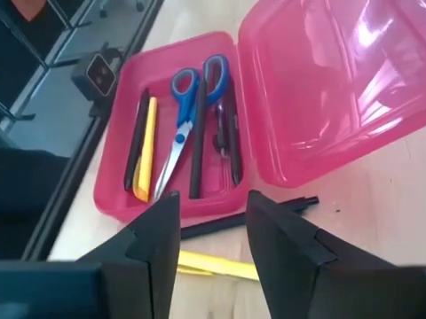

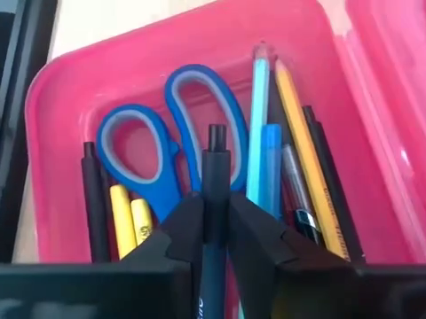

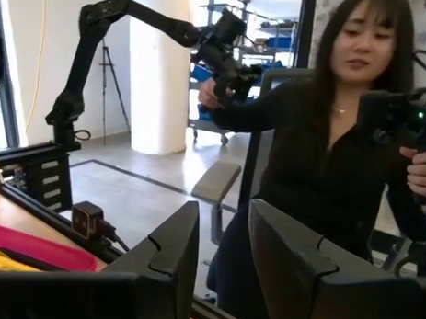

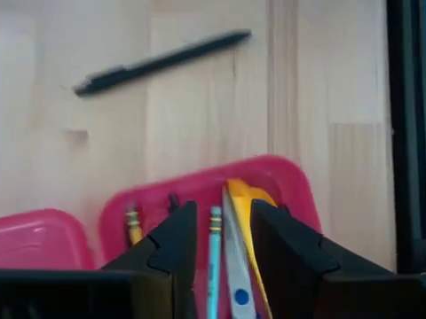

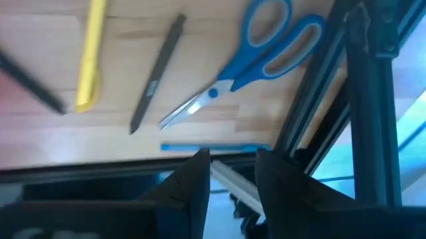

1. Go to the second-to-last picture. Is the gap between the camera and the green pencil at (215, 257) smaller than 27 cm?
Yes
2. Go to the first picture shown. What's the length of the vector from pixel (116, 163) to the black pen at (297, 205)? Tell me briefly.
Looks like 17.0 cm.
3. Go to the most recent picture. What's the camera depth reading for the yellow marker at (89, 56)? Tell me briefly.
I'd estimate 17.2 cm.
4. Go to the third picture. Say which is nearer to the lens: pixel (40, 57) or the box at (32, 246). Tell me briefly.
Going with the box at (32, 246).
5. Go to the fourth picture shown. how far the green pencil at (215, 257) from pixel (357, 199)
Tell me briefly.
roughly 11.9 cm
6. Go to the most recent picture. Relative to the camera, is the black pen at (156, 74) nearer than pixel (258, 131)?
Yes
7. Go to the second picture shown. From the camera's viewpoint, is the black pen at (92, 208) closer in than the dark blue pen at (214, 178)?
No
